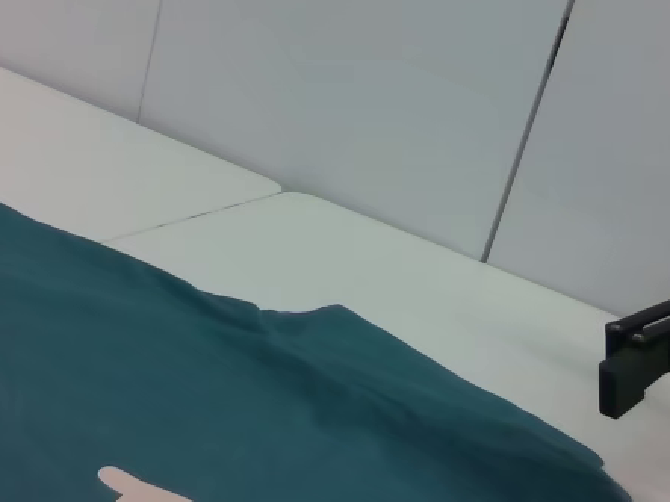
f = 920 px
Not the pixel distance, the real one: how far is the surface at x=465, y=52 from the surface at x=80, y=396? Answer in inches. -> 19.7
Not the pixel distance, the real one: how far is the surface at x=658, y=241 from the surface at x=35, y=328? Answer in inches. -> 20.2
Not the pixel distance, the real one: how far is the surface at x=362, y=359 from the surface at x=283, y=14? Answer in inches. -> 17.0
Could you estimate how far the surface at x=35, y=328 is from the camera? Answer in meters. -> 0.468
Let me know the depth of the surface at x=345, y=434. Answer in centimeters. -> 45.4
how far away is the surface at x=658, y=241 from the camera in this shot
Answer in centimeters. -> 76.6
